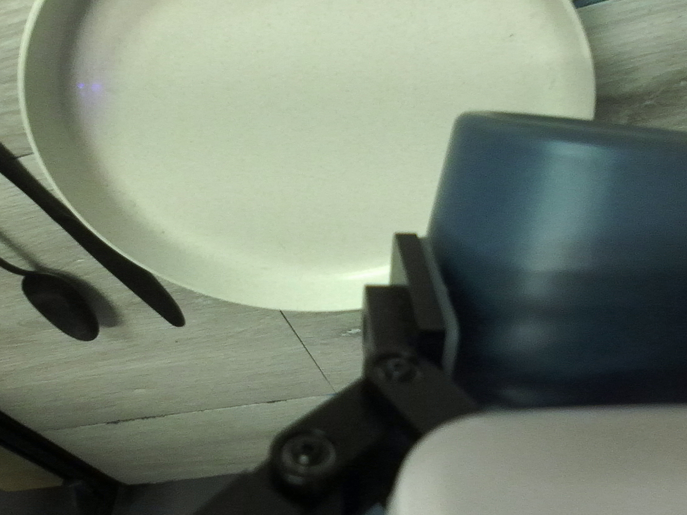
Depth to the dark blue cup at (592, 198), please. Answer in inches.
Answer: The camera is 4.9 inches from the dark blue cup at (592, 198).
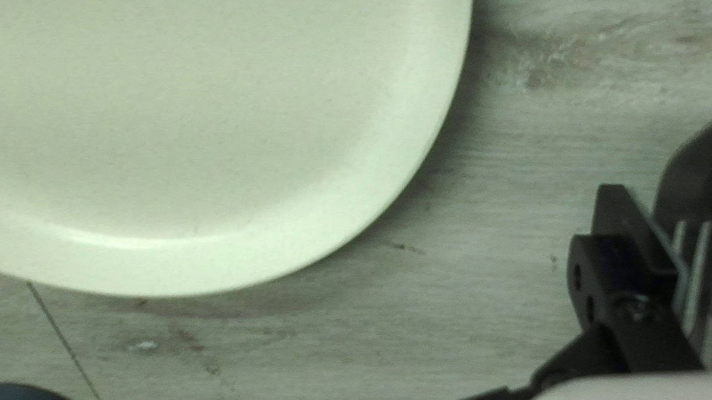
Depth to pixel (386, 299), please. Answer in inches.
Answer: The camera is 11.6 inches from pixel (386, 299).
